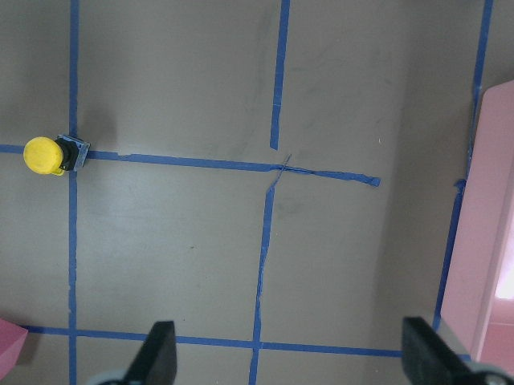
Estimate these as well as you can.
> How much space is there between your fingertips and the yellow cap at column 43, row 156? Round it.
Around 0.33 metres, I'd say.
